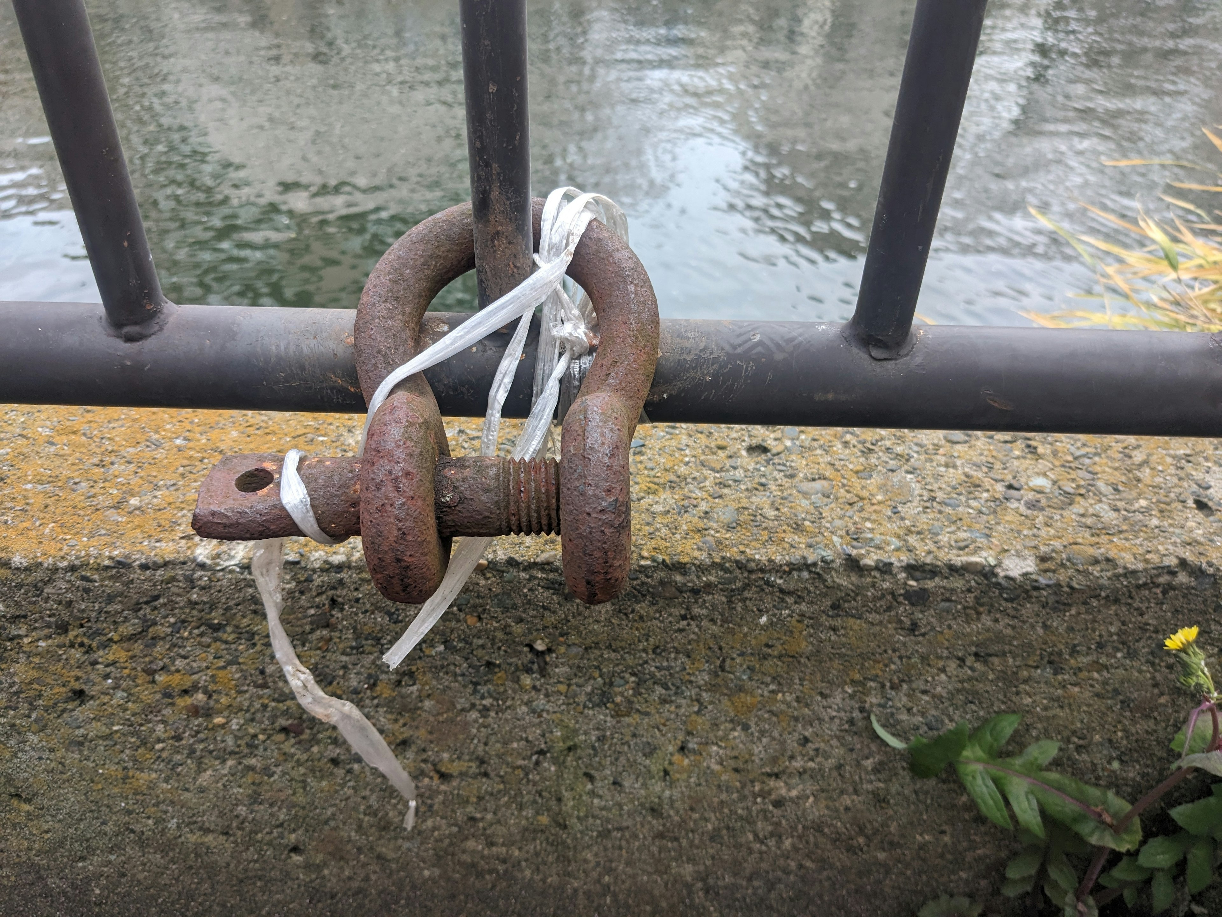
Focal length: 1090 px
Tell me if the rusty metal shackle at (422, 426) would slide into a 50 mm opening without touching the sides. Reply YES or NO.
NO
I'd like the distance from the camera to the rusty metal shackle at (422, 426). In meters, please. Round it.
0.37 m, roughly.
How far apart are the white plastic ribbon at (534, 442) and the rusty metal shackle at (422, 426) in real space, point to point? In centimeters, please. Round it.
Approximately 8 cm.
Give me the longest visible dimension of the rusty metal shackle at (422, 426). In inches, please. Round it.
Estimated 5 in.
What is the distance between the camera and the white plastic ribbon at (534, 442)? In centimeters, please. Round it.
Approximately 44 cm.
